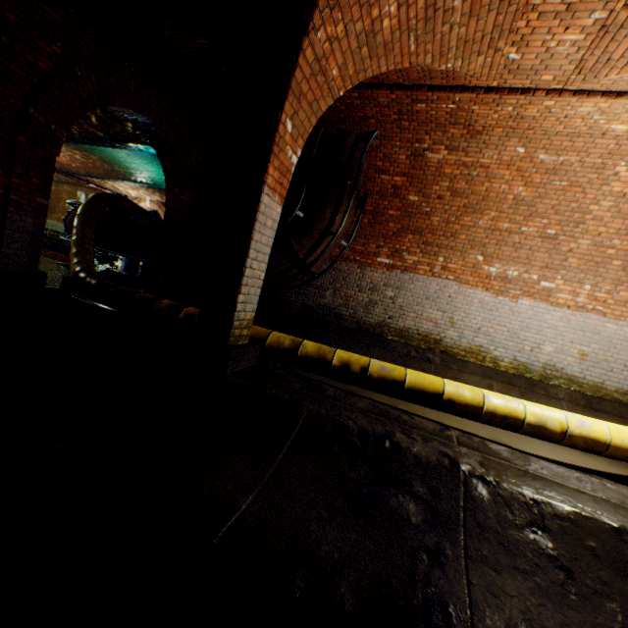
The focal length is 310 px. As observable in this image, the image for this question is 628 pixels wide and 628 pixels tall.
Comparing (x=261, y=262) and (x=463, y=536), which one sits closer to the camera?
(x=463, y=536)

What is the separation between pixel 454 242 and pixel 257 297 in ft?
17.4

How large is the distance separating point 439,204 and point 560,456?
5054 mm

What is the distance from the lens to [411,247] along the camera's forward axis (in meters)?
7.32

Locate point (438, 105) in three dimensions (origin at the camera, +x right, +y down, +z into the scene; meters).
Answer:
(1.96, -3.29, 4.96)

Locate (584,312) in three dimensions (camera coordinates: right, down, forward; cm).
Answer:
(545, -3, 633)

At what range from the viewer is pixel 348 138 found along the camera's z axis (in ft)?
21.0

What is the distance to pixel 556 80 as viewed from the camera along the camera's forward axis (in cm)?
409

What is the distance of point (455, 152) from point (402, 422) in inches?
214

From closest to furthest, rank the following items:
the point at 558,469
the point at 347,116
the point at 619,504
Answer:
the point at 619,504, the point at 558,469, the point at 347,116

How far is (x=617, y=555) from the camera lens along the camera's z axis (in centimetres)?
190

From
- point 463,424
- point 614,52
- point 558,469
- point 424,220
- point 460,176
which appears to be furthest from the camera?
point 424,220

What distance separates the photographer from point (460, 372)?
6.85m

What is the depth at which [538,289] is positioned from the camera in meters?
6.56

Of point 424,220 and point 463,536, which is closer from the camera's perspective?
point 463,536

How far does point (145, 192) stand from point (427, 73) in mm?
21663

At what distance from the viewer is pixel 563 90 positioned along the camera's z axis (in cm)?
419

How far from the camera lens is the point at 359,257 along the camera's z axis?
7.75 m

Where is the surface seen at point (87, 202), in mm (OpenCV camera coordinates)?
(-5577, -2746, 7742)

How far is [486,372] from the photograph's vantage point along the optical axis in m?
6.82

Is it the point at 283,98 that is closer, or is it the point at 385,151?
the point at 283,98

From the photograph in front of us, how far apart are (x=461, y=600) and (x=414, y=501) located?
0.55 m

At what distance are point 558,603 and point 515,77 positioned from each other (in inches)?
217
